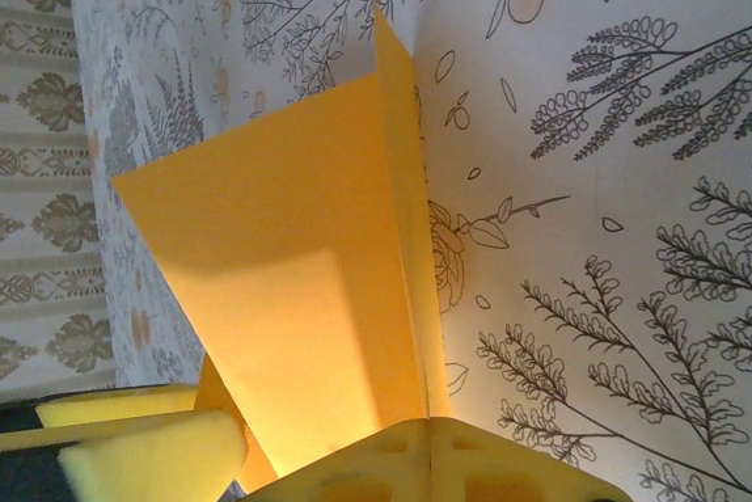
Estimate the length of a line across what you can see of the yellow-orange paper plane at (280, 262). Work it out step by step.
True span ≈ 6.8 cm
Endpoints: (178, 300), (427, 210)
Span in pixels = √((427 - 178)² + (300 - 210)²) = 265 px
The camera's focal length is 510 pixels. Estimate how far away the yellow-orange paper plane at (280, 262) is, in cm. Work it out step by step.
Distance from the camera = focal length · true span / span in pixels = 510 · 6.8 / 265 = 13.1 cm
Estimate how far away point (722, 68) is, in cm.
7.7
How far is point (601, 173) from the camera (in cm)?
9.4
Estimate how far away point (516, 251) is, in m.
0.111
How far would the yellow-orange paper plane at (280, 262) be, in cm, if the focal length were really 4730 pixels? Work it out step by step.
Distance from the camera = focal length · true span / span in pixels = 4730 · 6.8 / 265 = 121.4 cm
